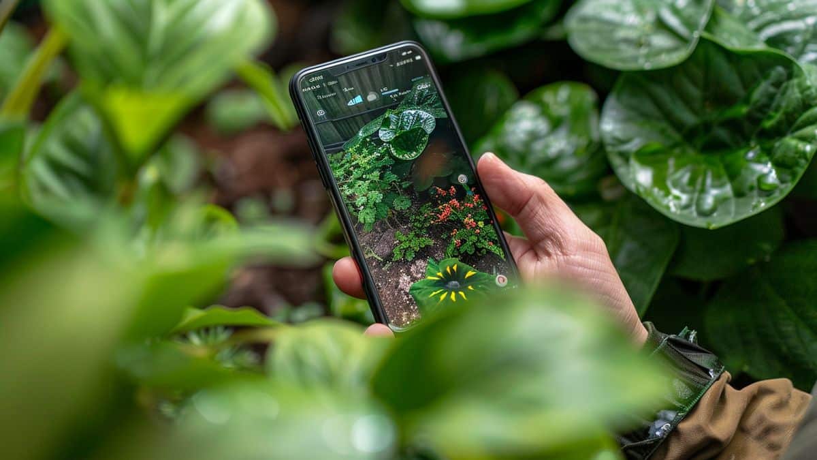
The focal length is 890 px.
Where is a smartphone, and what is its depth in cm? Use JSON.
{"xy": [403, 182], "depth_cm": 48.1}
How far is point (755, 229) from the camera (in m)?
0.521
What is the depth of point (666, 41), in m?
0.524
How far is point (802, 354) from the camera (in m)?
0.481
